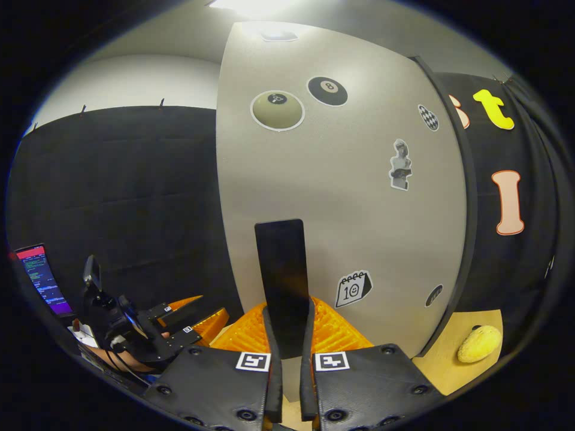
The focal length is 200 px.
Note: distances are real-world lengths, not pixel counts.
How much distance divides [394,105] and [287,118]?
152mm

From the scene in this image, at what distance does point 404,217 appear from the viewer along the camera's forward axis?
0.171 meters

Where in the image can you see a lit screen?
(41,278)

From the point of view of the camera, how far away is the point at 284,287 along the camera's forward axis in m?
0.111

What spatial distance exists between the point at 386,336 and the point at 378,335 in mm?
21

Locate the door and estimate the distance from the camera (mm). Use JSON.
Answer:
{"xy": [338, 179], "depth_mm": 152}

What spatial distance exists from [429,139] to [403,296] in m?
0.237

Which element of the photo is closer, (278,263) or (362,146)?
(278,263)

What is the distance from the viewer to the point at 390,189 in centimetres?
16.6

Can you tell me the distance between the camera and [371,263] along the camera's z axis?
0.164 meters

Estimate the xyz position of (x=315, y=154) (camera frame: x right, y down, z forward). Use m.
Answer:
(0.022, -0.057, 0.146)

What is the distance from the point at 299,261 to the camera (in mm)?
112

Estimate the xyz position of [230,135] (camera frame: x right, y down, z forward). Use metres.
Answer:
(-0.044, -0.070, 0.130)

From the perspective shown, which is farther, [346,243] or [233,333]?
[346,243]

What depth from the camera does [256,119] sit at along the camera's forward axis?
0.134m

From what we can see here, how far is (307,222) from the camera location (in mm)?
145

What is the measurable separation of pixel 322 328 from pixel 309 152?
0.142 m

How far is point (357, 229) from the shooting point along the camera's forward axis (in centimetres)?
15.8
